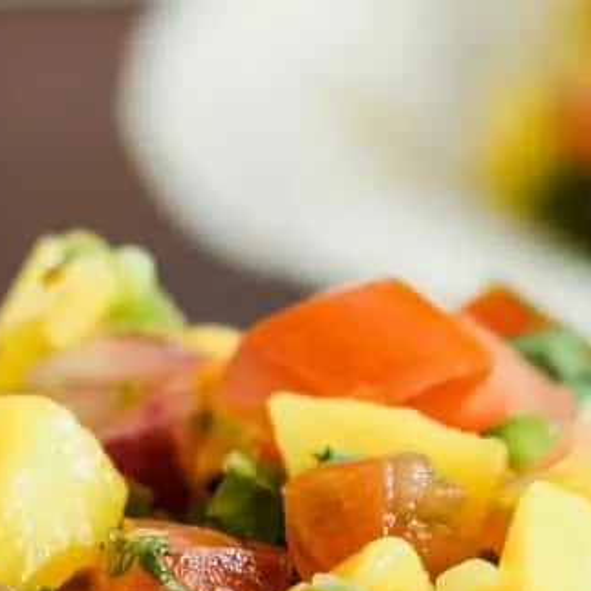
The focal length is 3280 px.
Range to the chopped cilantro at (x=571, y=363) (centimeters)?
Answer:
Estimated at 28.5 cm.
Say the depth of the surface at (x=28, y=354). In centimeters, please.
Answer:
About 28.4 cm from the camera.
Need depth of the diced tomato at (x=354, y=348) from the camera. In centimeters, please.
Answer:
27.0 cm.
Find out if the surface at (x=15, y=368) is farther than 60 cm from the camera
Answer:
no
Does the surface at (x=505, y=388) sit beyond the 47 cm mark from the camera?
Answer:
no
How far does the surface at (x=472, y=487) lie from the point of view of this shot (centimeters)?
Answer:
Looks like 25.4 cm.
